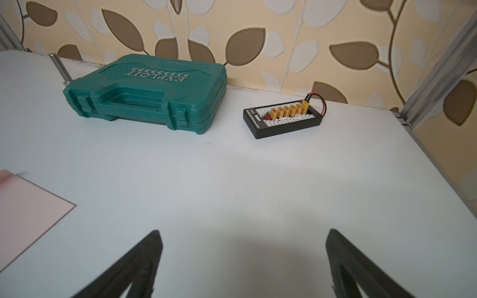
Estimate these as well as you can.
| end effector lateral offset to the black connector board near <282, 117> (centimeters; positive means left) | -7.6 |
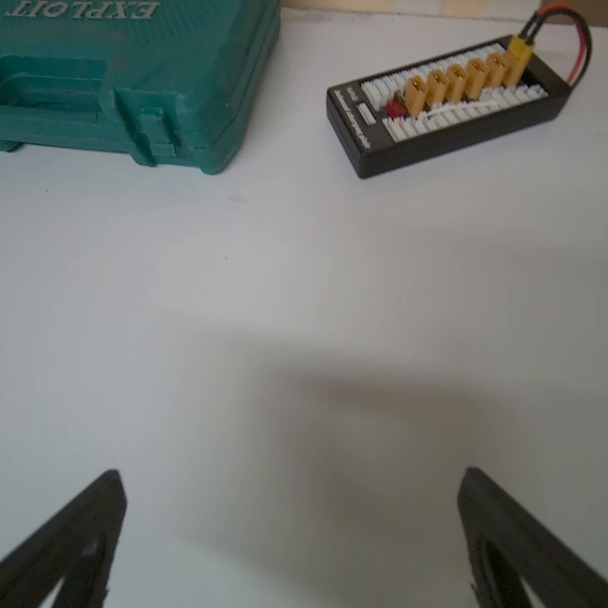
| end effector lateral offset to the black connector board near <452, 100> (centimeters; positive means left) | -10.3 |
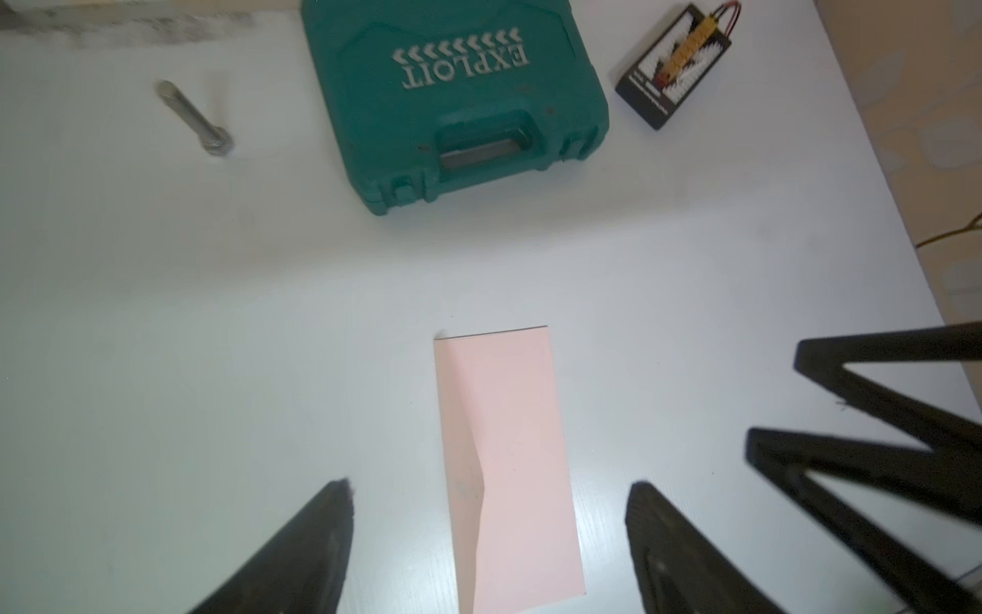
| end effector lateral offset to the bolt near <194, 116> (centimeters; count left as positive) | 23.5 |
